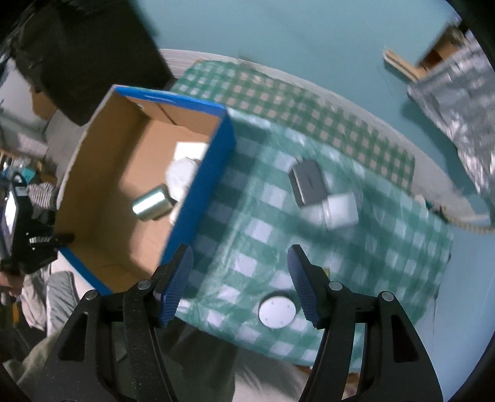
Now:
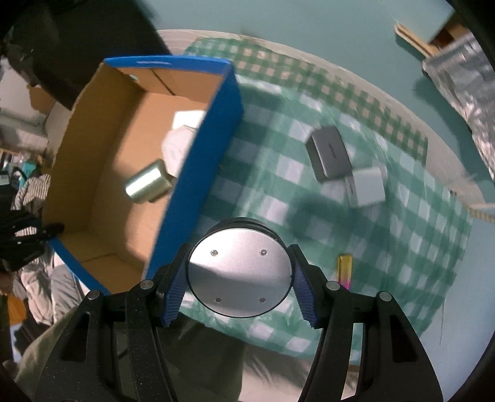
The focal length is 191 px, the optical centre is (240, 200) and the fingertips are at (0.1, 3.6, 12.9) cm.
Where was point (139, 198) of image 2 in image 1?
[144, 216]
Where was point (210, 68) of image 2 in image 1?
[210, 110]
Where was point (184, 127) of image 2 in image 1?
[186, 159]
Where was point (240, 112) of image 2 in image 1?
[233, 145]
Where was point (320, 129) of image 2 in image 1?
[301, 161]
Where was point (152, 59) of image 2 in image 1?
[158, 95]
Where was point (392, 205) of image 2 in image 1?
[367, 226]
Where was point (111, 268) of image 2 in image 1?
[118, 277]
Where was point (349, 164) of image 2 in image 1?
[325, 192]
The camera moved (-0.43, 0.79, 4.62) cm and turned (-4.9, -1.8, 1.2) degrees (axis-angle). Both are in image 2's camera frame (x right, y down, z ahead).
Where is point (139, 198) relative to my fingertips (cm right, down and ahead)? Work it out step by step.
Match in image 1: (144, 216)
Lens distortion: too large to triangulate
Estimated depth: about 22.9 cm
Right of the camera: about -13.5 cm
Down from the camera: about -0.2 cm
Offset = (right, down, depth) - fingertips = (-13.5, -0.2, 22.9) - (0.1, 3.6, 12.9) = (-13.6, -3.8, 10.0) cm
Would the fingertips close on that exact spot? no
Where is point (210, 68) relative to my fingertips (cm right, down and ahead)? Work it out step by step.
Match in image 1: (210, 110)
Lens distortion: too large to triangulate
Estimated depth: about 16.5 cm
Right of the camera: about -3.2 cm
Down from the camera: about -14.0 cm
Offset = (right, down, depth) - fingertips = (-3.2, -14.0, 16.5) - (0.1, 3.6, 12.9) = (-3.3, -17.6, 3.6) cm
Would the fingertips close on that exact spot? no
